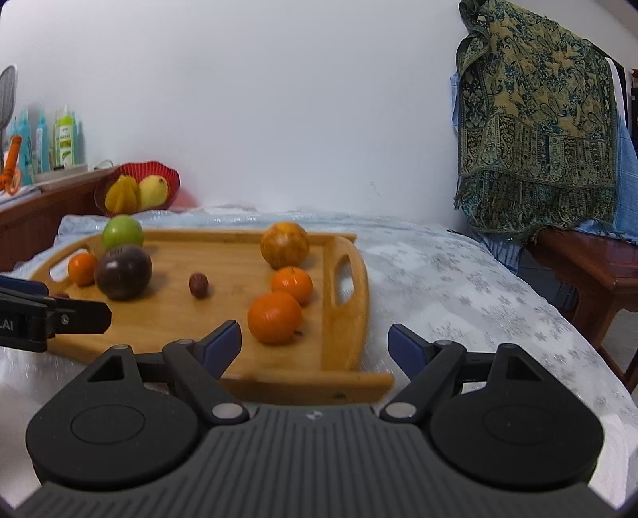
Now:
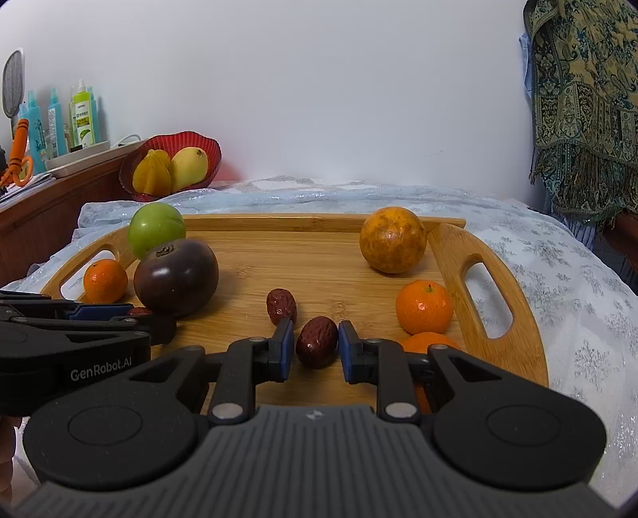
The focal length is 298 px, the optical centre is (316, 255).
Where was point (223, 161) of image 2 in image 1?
[182, 189]
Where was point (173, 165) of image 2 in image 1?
[139, 190]
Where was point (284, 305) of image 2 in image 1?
[198, 282]
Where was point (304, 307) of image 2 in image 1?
[215, 288]
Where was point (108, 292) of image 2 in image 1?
[86, 274]
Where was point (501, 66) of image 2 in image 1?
[430, 104]
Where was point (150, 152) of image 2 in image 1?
[121, 177]
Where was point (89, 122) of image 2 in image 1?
[70, 145]
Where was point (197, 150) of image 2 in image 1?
[160, 178]
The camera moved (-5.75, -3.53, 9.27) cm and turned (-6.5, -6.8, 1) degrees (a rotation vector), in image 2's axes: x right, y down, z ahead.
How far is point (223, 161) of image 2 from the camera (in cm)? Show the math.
Match in image 1: (182, 189)
Lens distortion: too large to triangulate
Depth by eye ≈ 67.1 cm
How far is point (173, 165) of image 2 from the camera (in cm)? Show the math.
Match in image 1: (139, 190)
Lens distortion: too large to triangulate
Depth by eye ≈ 48.0 cm
